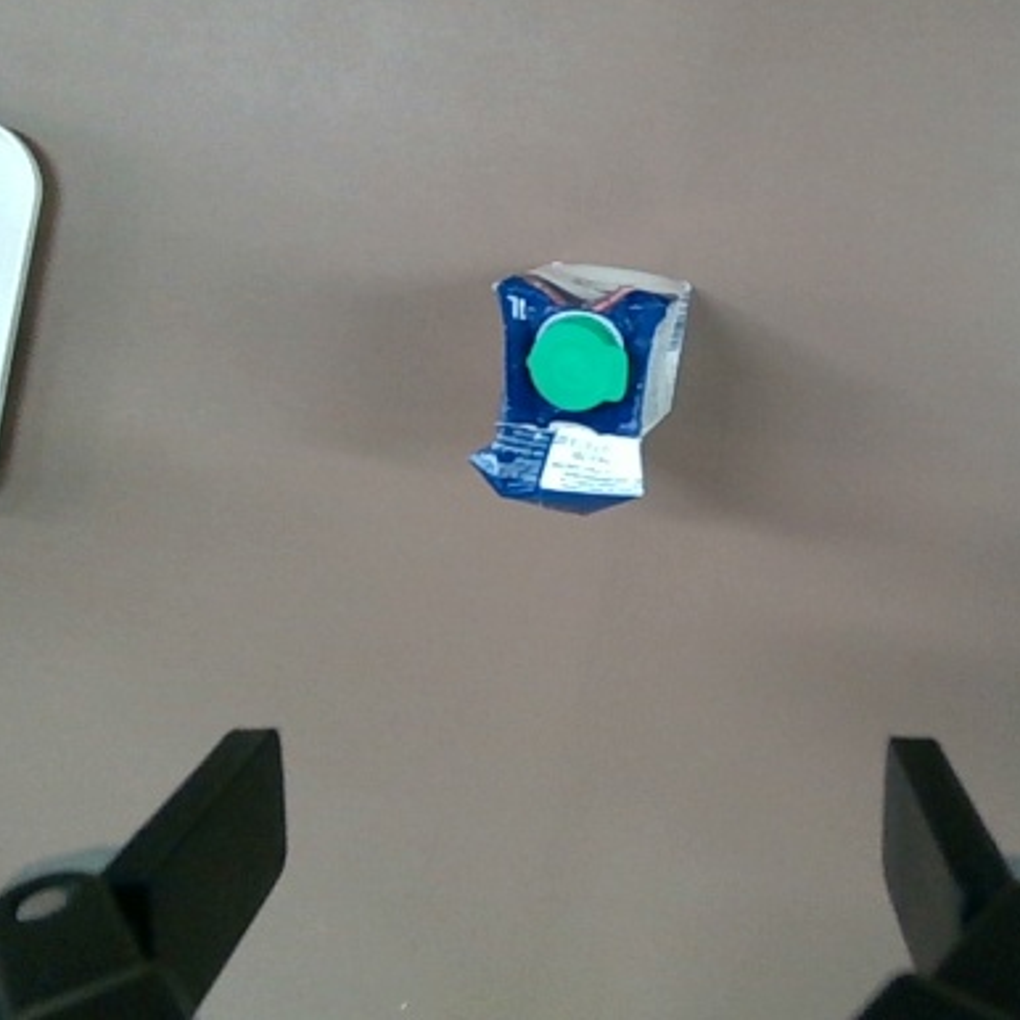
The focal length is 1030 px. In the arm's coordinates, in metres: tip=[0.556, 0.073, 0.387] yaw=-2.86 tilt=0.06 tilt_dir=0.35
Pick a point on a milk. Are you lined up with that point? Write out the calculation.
Milk: pixel (580, 389)
Spot straight below the gripper: (675, 414)
Offset right in the image ~ -0.027 m
Offset up in the image ~ 0.037 m
Image right, in the arm's axes = (cos(yaw), sin(yaw)) = (cos(-2.86), sin(-2.86)) = (-0.961, -0.278)
Image up, in the arm's axes = (-sin(yaw), cos(yaw)) = (0.278, -0.961)
Move = offset right * image right + offset up * image up = -0.027 * (-0.961, -0.278) + 0.037 * (0.278, -0.961) = (0.036, -0.028) m
Goal = tip + move = (0.556, 0.073) + (0.036, -0.028) = (0.592, 0.045) m
Length of the move = sqrt(0.036**2 + (-0.028)**2) = 0.046 m
Lined up (within 0.02 m)? 0.046 >= 0.02, so no
